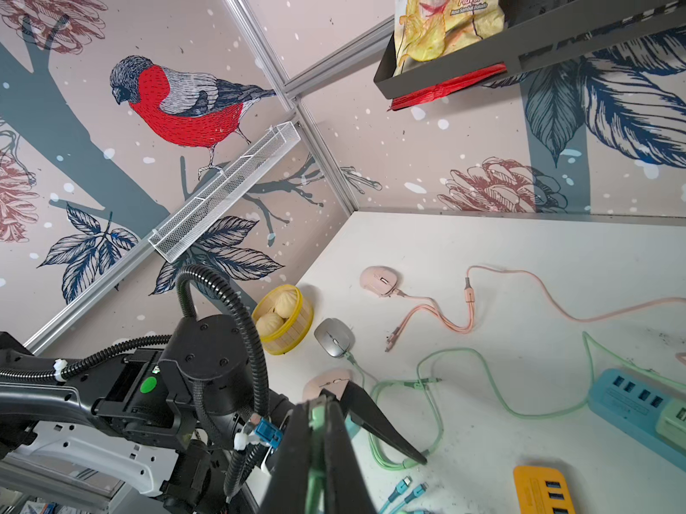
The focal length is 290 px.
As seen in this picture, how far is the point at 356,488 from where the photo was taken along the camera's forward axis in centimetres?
6.4

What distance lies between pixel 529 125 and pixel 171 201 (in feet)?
2.561

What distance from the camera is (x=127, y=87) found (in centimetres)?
59.0

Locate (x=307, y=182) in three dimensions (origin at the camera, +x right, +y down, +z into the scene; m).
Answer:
(-0.119, -0.227, 0.933)

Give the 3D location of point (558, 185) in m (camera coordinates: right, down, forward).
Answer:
(0.416, -0.130, 0.605)

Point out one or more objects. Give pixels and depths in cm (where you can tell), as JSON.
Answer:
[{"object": "green cable", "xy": [423, 383]}, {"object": "grey wireless mouse", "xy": [333, 338], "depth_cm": 64.1}]

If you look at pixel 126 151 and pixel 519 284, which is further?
pixel 126 151

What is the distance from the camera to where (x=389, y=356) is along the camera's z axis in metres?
0.571

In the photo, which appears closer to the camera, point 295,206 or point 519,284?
point 519,284

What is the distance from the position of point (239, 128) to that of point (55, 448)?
2.314ft

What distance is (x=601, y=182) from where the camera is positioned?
0.558 m

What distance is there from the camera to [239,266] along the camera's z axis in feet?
2.684

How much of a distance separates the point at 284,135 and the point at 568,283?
688 millimetres

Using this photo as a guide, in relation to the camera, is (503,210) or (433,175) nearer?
(503,210)

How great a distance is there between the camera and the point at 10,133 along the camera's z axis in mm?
481

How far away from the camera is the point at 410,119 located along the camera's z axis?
0.695 m

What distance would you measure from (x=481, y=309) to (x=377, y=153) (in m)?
0.477

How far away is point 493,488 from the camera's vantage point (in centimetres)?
38.2
